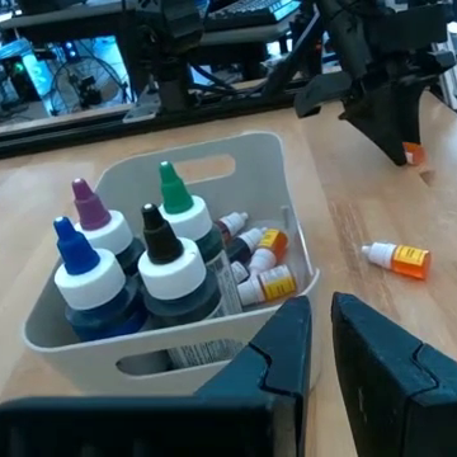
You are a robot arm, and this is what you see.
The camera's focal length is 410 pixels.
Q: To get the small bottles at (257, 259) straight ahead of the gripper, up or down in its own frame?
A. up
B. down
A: B
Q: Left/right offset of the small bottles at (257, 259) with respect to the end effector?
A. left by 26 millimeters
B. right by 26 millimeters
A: A
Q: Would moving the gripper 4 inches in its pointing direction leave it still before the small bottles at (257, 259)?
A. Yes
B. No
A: A
